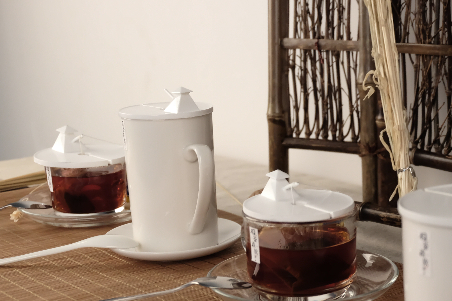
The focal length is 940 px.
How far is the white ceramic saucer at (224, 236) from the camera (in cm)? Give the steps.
Edges: (107, 233), (240, 225)
Physical size ~ 11.6 cm
Size in pixels = sqrt((240 - 107)**2 + (233 - 225)**2) = 133 px
Depth = focal length * physical size / size in pixels = 940 * 11.6 / 133 = 82.0 cm
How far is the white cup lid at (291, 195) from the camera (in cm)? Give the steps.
Edges: (266, 175), (354, 208)
Physical size ~ 6.8 cm
Size in pixels = sqrt((354 - 266)**2 + (208 - 175)**2) = 94 px
Depth = focal length * physical size / size in pixels = 940 * 6.8 / 94 = 68.0 cm
